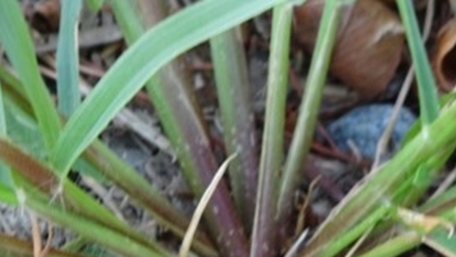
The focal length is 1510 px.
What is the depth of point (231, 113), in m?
0.399
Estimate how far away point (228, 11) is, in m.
0.300
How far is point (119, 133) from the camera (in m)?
0.424
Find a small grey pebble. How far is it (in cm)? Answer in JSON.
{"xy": [369, 127], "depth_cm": 42.9}
